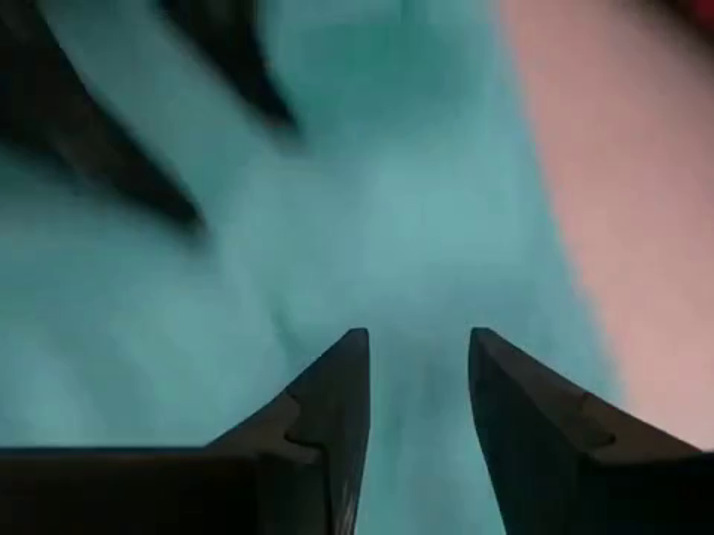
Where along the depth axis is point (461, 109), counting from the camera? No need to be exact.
About 9 in
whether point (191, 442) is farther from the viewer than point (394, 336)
Nope
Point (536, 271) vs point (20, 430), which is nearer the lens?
Point (20, 430)
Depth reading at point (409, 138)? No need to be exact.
About 8 in
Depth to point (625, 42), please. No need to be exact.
About 10 in
